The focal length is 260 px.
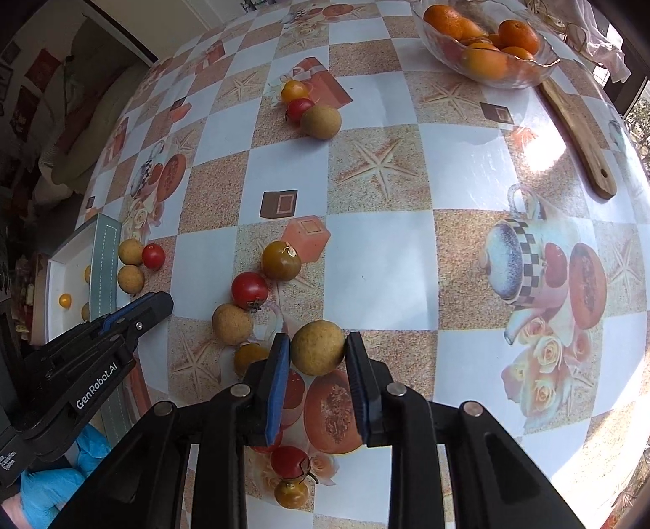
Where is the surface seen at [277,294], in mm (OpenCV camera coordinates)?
(-28, 18, 151)

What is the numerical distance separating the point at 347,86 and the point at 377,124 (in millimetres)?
52

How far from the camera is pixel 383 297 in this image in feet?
0.441

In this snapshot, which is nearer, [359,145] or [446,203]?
[446,203]

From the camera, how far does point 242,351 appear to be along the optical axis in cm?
13.2

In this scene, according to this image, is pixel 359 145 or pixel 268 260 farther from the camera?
pixel 359 145

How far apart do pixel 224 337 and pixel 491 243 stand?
15.9cm

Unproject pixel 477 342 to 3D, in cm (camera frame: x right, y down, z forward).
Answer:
(8.0, 4.0, 11.5)

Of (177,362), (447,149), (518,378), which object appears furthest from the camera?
(177,362)

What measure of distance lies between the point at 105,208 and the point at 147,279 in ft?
0.568

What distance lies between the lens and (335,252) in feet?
0.482

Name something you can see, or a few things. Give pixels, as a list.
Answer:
- fruit bowl (487, 69)
- wooden utensil (575, 136)

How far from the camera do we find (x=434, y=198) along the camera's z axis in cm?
13.7

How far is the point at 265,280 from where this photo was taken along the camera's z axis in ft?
0.509

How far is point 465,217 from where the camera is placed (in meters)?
0.129

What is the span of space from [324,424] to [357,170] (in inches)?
6.03

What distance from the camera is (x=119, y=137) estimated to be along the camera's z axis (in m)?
0.288

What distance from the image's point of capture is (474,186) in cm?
13.1
